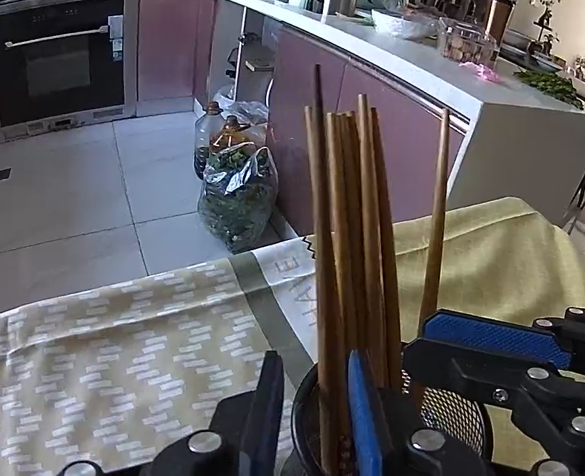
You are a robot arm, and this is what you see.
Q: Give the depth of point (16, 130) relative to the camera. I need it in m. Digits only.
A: 1.96
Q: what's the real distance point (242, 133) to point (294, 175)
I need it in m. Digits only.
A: 0.38
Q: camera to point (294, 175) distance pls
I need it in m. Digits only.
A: 1.38
